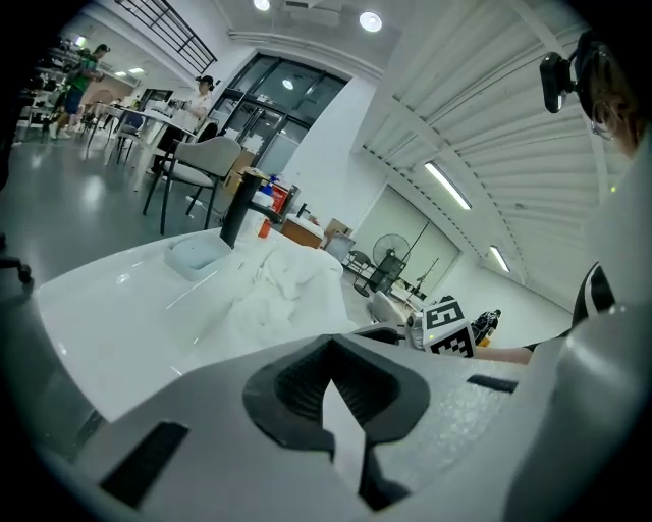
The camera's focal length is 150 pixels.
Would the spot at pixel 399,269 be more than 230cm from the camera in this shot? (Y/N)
Y

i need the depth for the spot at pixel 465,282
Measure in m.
4.494m

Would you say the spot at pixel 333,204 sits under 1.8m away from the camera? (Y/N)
N

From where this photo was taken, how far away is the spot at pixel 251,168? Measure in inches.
136.2in

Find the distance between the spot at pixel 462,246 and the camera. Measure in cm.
414.8cm

